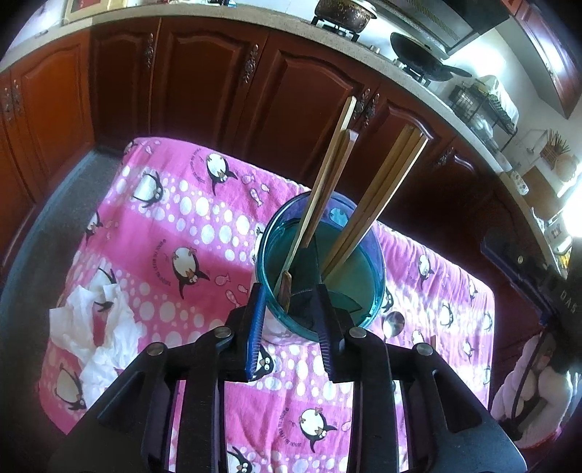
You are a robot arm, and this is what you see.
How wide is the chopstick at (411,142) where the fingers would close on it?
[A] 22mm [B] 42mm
A
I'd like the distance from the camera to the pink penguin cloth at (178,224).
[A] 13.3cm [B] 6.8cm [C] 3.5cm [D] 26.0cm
D
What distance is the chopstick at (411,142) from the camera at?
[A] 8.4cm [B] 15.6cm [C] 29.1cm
B
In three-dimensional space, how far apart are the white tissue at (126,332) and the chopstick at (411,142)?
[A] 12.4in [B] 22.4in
A
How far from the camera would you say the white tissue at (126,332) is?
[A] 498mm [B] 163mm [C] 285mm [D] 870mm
B
